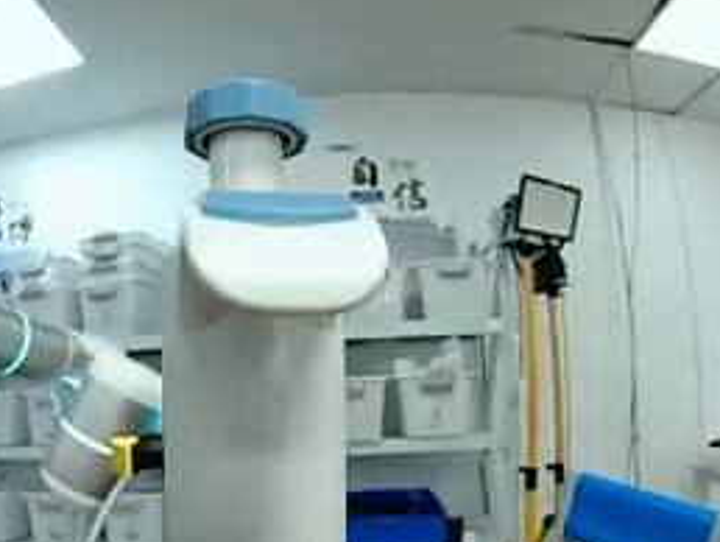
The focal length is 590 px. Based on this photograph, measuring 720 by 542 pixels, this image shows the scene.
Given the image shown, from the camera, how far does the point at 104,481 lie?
550mm

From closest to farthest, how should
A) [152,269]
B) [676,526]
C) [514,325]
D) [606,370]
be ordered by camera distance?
1. [676,526]
2. [514,325]
3. [152,269]
4. [606,370]

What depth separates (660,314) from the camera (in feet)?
9.114

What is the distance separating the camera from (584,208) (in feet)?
9.433

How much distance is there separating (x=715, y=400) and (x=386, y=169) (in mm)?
2094

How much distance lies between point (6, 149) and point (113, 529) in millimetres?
2183

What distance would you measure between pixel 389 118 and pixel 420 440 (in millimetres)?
1635

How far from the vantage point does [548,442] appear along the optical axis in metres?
2.555

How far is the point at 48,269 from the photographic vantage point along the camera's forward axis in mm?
2172

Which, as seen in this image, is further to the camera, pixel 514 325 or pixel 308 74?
pixel 308 74

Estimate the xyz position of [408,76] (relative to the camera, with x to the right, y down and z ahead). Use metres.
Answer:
(0.261, -0.966, 2.814)

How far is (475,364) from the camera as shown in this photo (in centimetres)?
256.4

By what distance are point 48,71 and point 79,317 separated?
1.148 m

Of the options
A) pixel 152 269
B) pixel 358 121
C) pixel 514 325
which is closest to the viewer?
pixel 514 325

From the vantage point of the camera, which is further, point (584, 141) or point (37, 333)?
point (584, 141)

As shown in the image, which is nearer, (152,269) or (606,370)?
(152,269)

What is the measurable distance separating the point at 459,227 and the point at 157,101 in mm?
1602

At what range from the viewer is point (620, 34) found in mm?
2381

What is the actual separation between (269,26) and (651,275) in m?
2.166

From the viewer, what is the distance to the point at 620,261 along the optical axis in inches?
111.16

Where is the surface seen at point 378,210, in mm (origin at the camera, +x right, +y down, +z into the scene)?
(89, -288, 2807)

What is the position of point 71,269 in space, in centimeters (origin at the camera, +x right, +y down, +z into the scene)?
(-116.2, -4.5, 220.4)

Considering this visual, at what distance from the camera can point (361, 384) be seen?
2000mm
